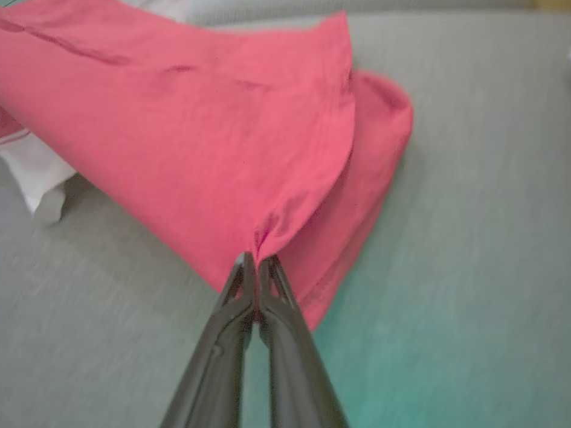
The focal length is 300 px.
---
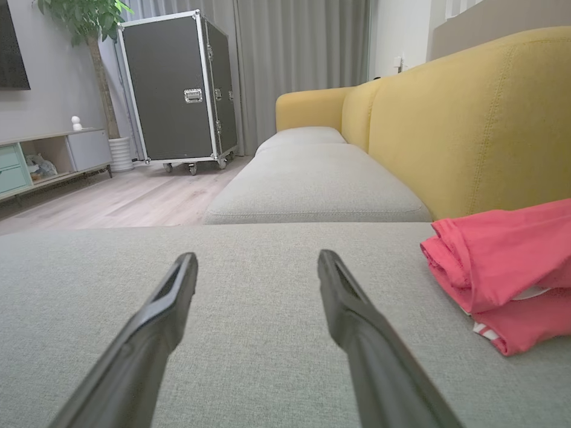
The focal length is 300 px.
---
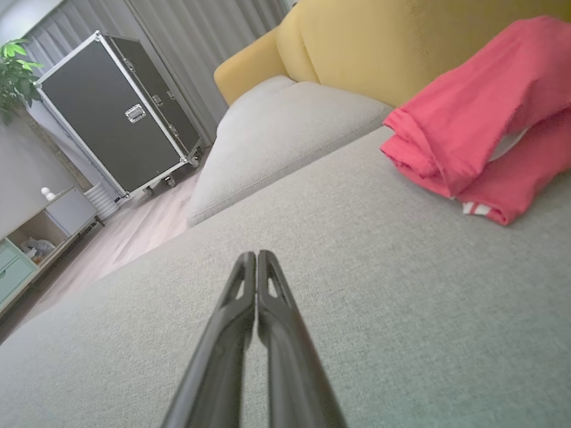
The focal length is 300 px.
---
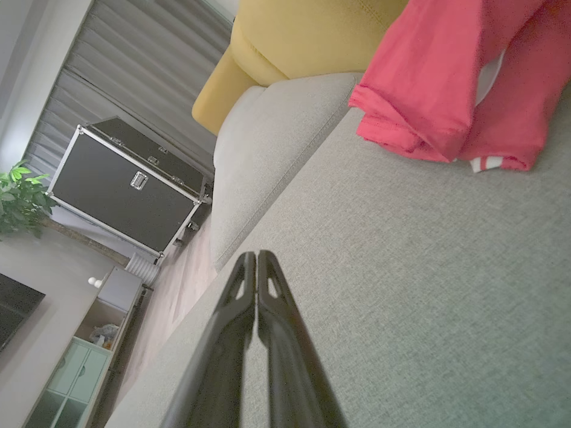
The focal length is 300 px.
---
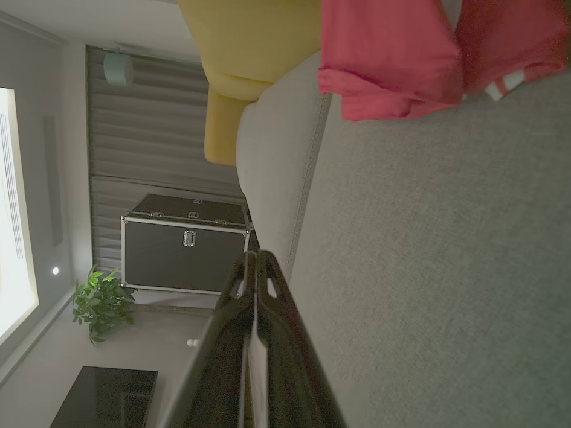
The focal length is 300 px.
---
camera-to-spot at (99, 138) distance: 3323 millimeters.
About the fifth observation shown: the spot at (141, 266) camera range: 2665 millimeters.
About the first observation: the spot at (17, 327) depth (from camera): 141 millimeters.
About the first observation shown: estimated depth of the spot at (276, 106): 194 millimeters.
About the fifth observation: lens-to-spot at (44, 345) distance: 2705 millimeters.
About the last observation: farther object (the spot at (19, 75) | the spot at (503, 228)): The spot at (19, 75).
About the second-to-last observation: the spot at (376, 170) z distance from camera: 281 millimeters.
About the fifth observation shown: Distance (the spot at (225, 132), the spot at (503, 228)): 2760 millimeters.
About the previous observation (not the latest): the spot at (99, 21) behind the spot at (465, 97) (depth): 2797 millimeters.
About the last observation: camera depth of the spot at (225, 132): 2717 millimeters.
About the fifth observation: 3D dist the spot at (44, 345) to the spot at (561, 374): 3904 millimeters.
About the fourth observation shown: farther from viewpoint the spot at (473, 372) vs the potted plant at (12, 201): The potted plant at (12, 201).
